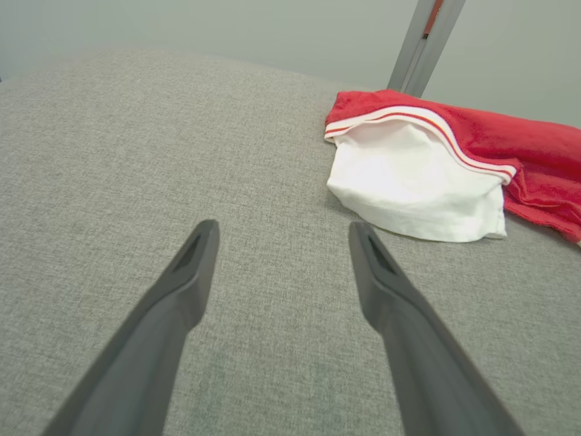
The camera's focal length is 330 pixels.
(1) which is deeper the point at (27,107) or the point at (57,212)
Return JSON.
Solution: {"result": "point at (27,107)"}
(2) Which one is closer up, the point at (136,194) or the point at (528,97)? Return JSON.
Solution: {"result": "point at (136,194)"}
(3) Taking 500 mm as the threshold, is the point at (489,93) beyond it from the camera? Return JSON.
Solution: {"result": true}
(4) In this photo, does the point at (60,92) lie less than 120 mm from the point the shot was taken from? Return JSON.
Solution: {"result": false}
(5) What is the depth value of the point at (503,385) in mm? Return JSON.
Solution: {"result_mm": 159}
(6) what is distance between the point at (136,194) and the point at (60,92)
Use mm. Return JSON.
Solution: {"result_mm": 172}
